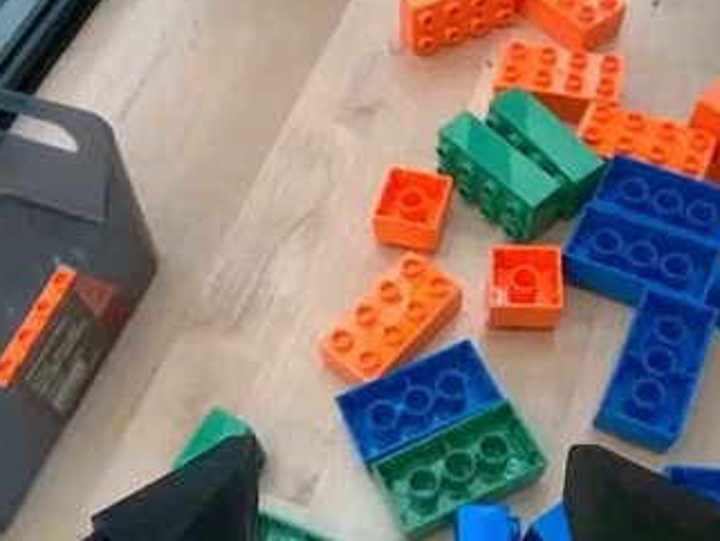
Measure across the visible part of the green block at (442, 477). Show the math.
Real span ≈ 6.6 cm
Edges: (388, 504), (530, 435)
Span in the image = sqrt((530 - 388)^2 + (504 - 435)^2) = 158 px
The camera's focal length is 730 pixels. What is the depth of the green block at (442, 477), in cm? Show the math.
Depth = focal length * real span / span in the image = 730 * 6.6 / 158 = 30.5 cm
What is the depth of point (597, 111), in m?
0.371
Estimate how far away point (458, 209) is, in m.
0.376
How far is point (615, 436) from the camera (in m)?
0.316
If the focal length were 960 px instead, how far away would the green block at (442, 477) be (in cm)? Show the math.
Depth = focal length * real span / span in the image = 960 * 6.6 / 158 = 40.1 cm
